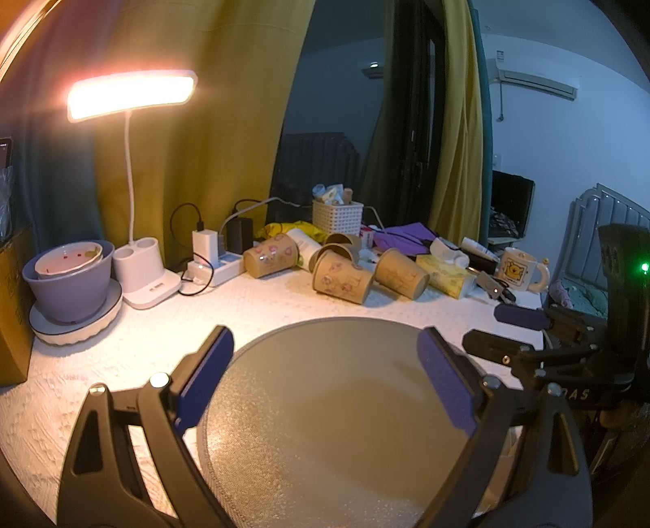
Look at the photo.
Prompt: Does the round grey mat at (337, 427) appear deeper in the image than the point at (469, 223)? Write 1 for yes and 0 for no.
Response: 0

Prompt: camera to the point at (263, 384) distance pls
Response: 21.9 centimeters.

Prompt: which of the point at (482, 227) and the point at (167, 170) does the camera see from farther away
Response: The point at (482, 227).

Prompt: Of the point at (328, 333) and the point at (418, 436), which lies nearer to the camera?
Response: The point at (418, 436).

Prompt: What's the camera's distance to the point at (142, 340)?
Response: 23.7 centimeters.

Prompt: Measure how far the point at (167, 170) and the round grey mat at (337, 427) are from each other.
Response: 42.9 centimeters.

